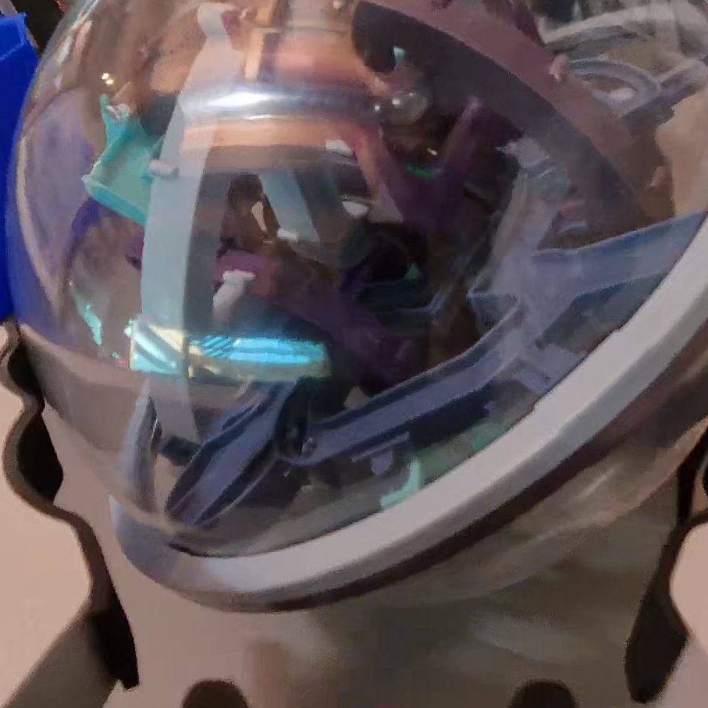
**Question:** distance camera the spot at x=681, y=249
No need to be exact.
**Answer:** Around 3 inches.

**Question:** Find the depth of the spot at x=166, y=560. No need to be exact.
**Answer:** Around 4 inches.

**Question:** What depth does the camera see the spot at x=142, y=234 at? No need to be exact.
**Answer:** Around 4 inches.

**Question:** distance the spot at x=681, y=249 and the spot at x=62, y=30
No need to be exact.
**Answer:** Around 4 inches.

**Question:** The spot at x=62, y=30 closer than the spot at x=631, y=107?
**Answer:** No.

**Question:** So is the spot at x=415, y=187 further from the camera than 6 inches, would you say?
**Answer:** No.

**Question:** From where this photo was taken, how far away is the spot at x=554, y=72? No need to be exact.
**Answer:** Around 4 inches.

